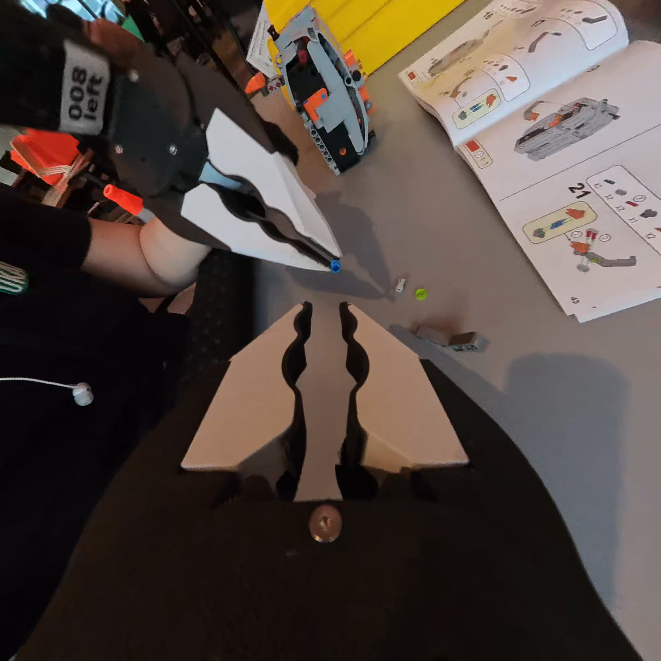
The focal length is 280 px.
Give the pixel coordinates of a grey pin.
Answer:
(400, 285)

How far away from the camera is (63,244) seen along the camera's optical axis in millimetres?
320

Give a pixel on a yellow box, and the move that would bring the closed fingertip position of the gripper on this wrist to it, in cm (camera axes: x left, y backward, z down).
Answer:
[375, 21], offset (-5.6, -18.0, -35.8)

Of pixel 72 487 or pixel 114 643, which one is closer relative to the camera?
pixel 114 643

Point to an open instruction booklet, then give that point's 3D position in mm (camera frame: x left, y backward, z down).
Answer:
[572, 179], at (-160, -184, -100)

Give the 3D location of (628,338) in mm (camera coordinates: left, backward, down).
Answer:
(-152, -141, 4)

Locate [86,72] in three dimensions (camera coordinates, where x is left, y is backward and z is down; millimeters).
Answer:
(122, -138, -129)

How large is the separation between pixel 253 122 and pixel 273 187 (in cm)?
3.3

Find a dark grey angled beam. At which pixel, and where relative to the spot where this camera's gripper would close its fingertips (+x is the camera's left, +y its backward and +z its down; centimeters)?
[447,338], offset (-7.7, -2.6, 1.8)

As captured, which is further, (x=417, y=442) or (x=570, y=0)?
(x=570, y=0)

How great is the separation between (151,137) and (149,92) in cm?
2.1

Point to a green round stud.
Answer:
(421, 294)

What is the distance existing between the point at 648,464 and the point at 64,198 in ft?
9.49

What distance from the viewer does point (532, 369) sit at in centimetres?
15.6

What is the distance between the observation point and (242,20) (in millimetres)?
1577

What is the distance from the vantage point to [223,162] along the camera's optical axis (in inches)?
6.19

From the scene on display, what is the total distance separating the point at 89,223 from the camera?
1.145 feet

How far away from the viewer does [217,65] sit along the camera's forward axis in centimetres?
217.4

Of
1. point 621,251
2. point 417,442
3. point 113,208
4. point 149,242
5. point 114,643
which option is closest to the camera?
point 114,643

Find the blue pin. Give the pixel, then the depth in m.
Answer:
(335, 266), 0.160 m

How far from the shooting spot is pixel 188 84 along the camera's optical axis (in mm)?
150

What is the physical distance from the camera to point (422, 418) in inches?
2.94

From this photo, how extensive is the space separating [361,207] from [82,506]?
0.36 meters
